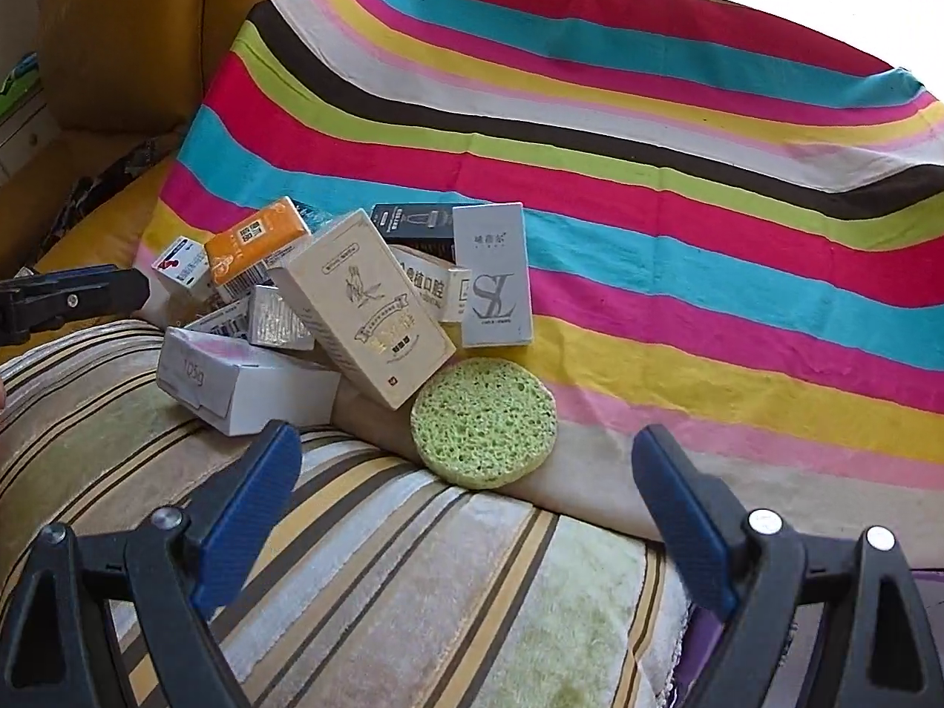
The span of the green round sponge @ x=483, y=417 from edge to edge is 78 mm.
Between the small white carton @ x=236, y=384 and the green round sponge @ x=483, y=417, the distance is 128 mm.
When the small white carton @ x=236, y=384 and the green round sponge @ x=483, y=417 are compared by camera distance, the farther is the green round sponge.
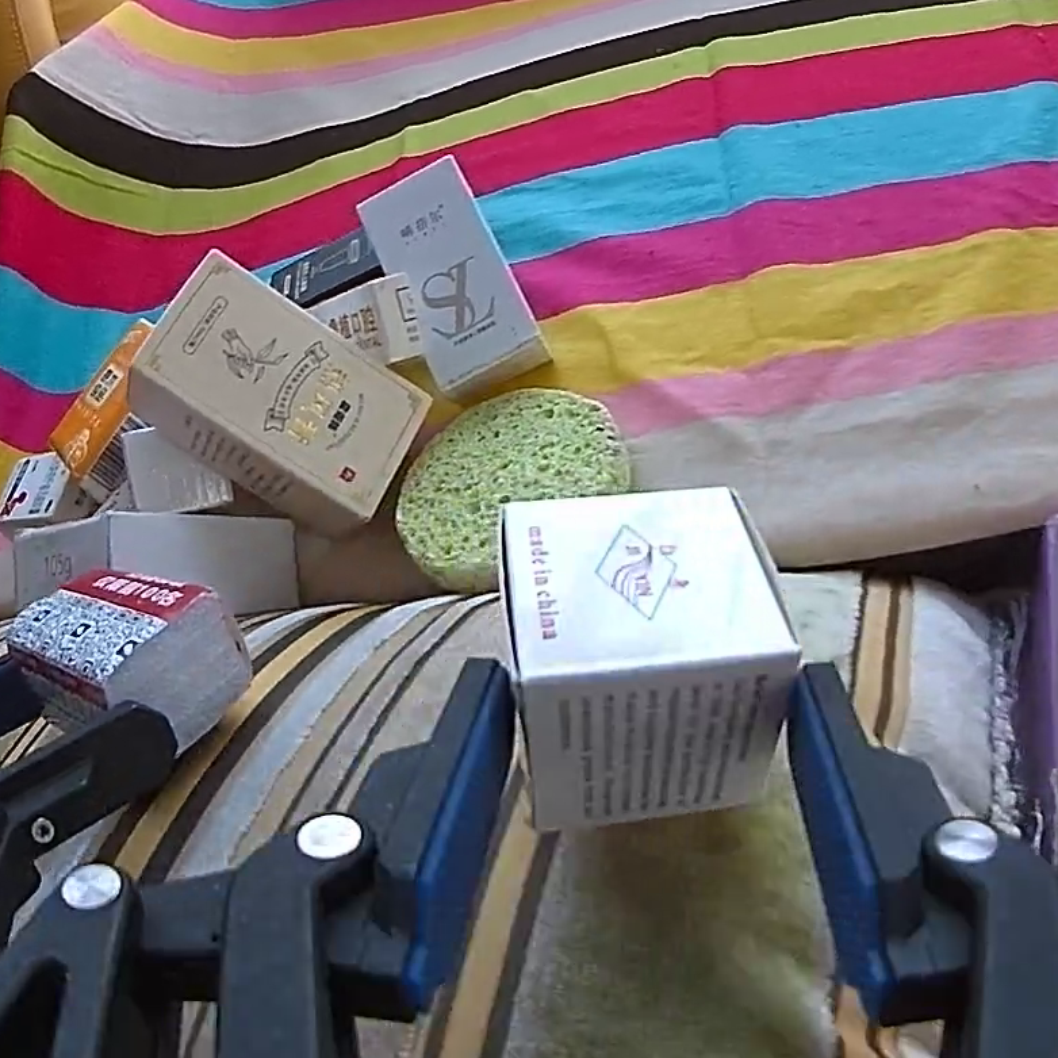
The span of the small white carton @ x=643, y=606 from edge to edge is 39 mm.
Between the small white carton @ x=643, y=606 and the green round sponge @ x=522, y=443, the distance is 168 mm.
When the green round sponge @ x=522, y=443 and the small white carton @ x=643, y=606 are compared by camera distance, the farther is the green round sponge.
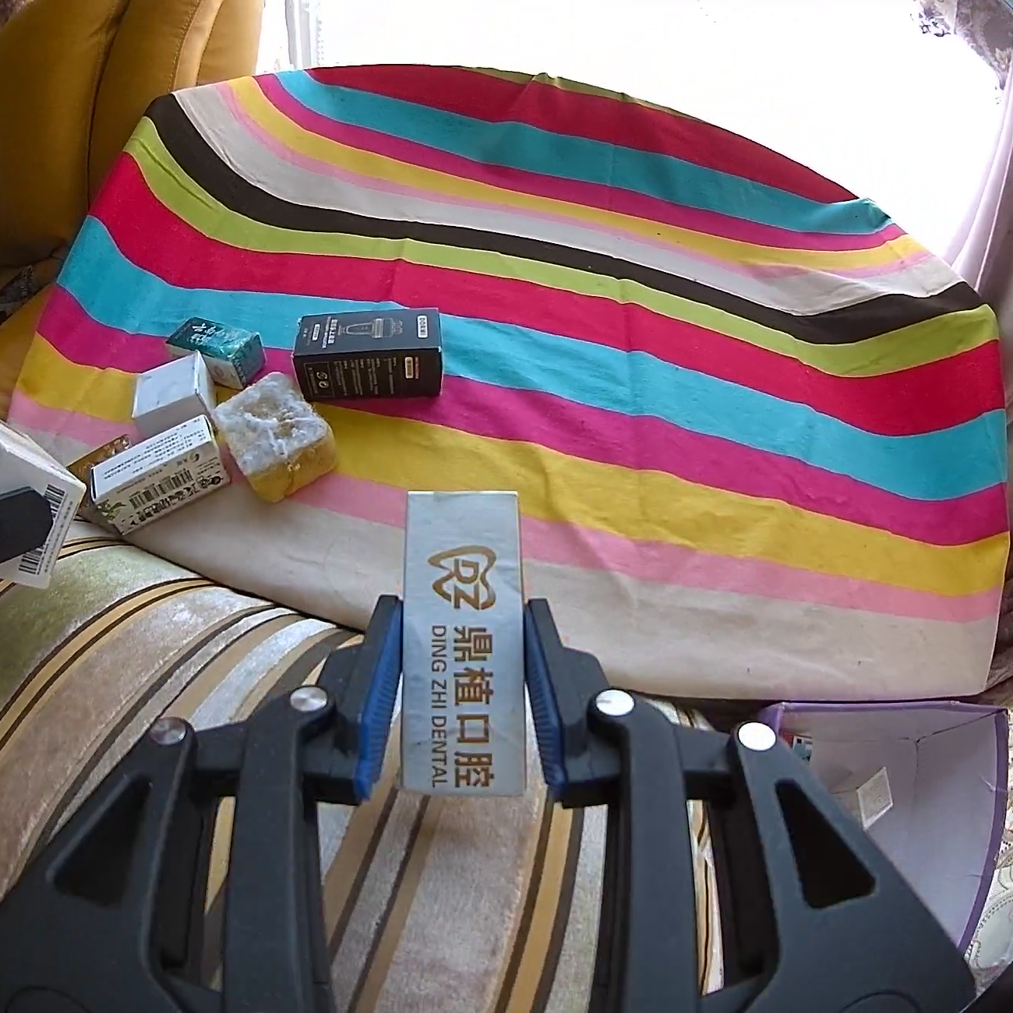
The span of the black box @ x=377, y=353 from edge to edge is 50 mm.
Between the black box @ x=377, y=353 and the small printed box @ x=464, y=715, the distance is 198 mm.
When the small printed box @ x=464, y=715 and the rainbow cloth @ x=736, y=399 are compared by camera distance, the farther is the rainbow cloth.
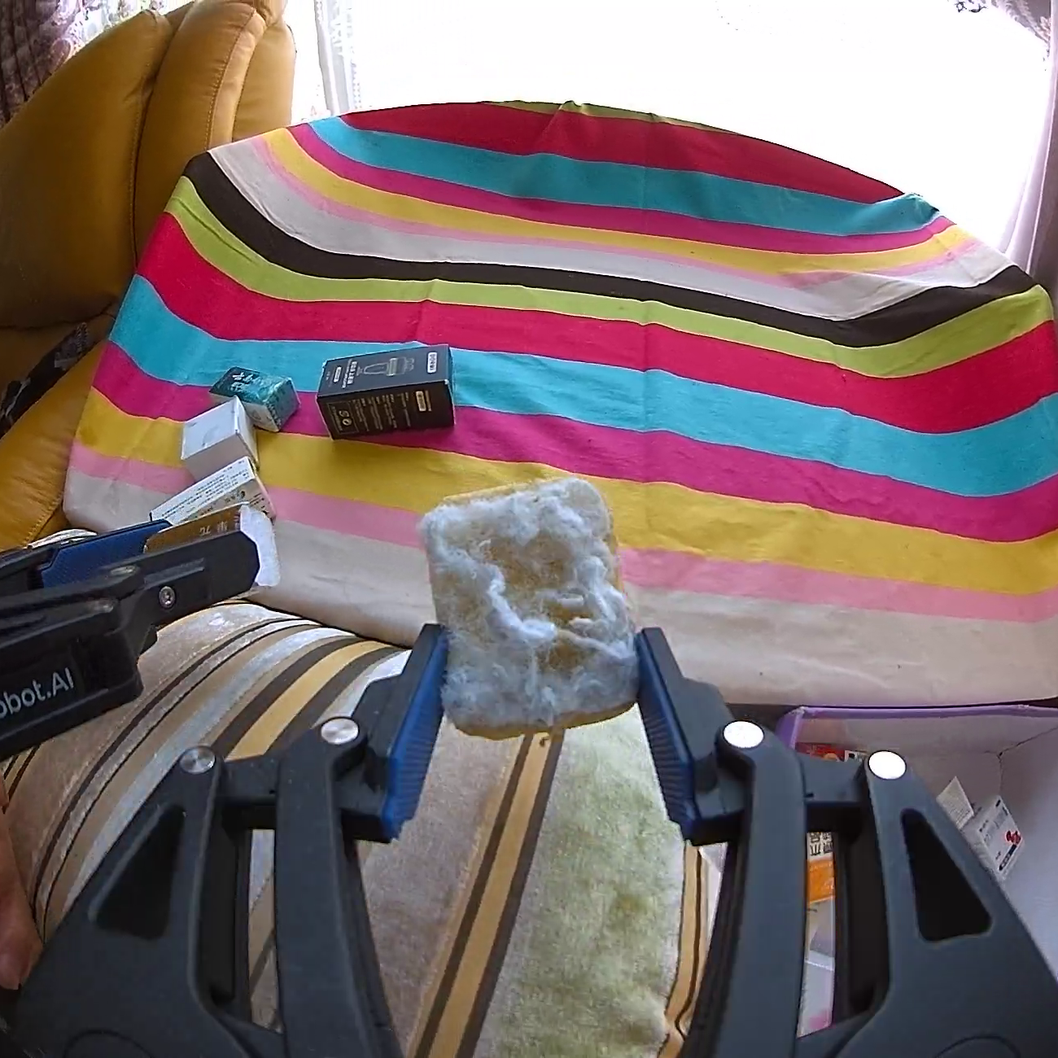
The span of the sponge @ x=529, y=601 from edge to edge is 43 mm.
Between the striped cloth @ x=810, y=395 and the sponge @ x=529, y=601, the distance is 338 mm.
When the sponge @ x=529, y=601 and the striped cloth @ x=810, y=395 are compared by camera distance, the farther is the striped cloth.
